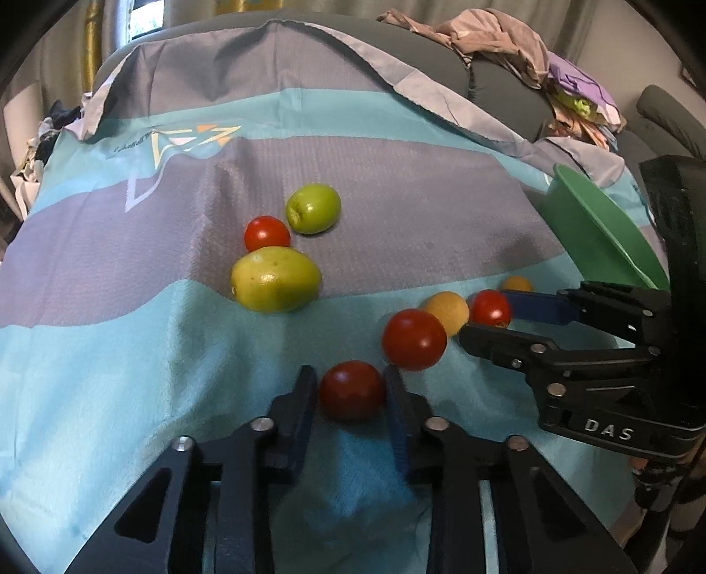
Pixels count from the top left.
Where along the depth axis is point (365, 149), counting from the camera (cm)? No need to be exact. Leave out the unit. Answer: 22
Camera distance of the big tomato at (413, 339) (cm)? No need to be exact. Leave out the unit. Answer: 12
Point (475, 368): less than 6.1 centimetres from camera? Answer: no
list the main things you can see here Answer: small tomatoes, green and yellowish fruits, two black grippers, striped cloth, green bowl, sofa, clothes
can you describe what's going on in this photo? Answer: a black gripper is closing around a small round red tomato on a blue and grey striped cloth. other small red, green and yellowish fruits are scattered nearby, and a second black gripper reaches in from the right. behind it all there's a dark sofa with some clothes piled on it.
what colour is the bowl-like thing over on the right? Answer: it's green.
